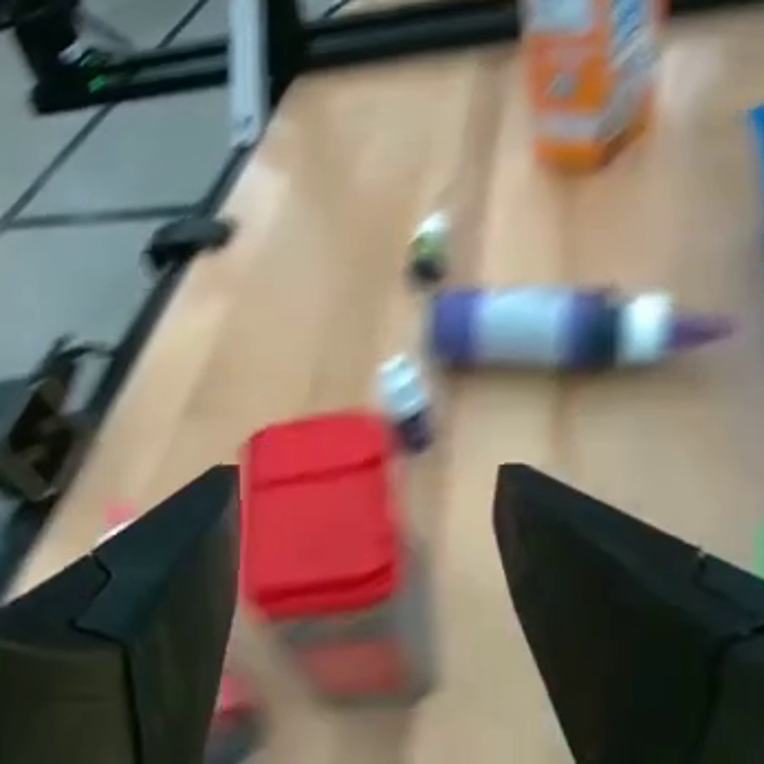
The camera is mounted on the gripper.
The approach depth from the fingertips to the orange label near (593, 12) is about 295 mm.
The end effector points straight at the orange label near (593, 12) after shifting 136 mm to the right and 100 mm up.
